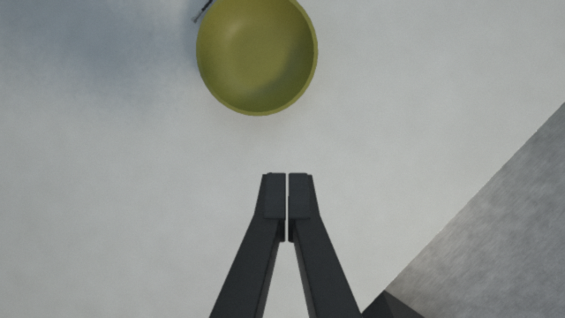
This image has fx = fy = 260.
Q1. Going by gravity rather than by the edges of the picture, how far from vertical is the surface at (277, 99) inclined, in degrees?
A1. 39°

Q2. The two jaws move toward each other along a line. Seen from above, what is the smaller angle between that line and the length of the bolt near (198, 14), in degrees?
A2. 43°

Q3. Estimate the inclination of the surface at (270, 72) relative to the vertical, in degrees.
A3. 90°

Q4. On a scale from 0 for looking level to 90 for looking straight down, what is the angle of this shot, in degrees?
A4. 77°

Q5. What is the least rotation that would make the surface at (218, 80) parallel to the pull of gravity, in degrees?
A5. 37°

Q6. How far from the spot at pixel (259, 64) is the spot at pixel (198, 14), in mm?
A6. 62 millimetres

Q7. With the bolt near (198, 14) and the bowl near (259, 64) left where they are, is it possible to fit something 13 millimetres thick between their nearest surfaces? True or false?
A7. True

